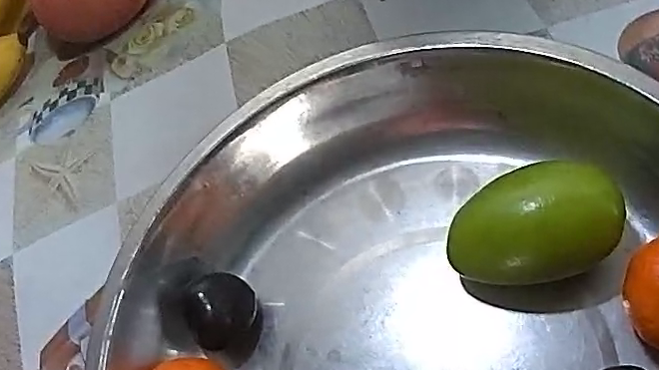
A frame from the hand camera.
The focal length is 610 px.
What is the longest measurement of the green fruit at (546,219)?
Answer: 5.7 cm
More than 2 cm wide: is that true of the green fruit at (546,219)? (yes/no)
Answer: yes
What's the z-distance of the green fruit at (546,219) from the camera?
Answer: 17.5 cm
